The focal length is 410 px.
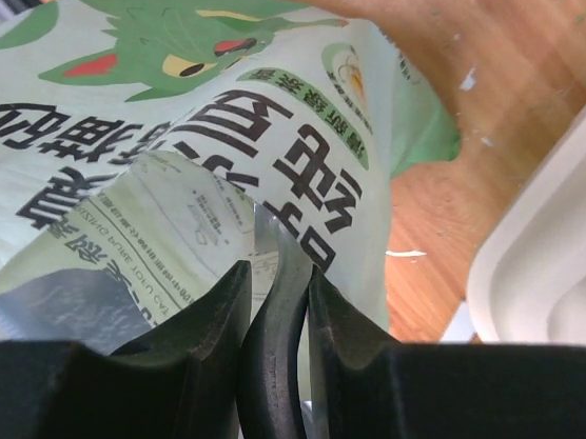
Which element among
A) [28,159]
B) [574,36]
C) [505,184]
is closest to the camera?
[28,159]

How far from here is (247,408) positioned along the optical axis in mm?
95

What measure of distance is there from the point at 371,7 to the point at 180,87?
174mm

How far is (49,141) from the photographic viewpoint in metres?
0.129

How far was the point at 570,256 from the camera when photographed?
0.179 m

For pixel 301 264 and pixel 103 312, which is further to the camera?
pixel 103 312

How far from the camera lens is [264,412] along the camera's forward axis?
9.2 cm

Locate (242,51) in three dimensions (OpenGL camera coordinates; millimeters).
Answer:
(-21, 69, -168)

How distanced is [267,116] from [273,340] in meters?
0.071

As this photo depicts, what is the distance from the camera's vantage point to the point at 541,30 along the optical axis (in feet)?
0.772

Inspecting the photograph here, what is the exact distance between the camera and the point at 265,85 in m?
0.140

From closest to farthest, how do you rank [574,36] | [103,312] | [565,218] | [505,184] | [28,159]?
[28,159]
[565,218]
[574,36]
[505,184]
[103,312]

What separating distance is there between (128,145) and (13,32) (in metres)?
0.092

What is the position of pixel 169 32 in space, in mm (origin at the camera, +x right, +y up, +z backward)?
(-54, 82, -179)

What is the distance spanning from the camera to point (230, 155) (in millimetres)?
121

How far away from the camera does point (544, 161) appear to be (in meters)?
0.193

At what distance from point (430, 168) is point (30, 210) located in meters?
0.254

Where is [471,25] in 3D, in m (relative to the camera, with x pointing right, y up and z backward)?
(0.110, 0.119, -0.248)

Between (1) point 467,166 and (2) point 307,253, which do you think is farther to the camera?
(1) point 467,166

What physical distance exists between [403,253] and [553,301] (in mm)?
143

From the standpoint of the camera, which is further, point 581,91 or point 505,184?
point 505,184

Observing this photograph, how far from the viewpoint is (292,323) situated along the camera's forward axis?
10.8 centimetres

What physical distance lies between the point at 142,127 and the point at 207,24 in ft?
0.274
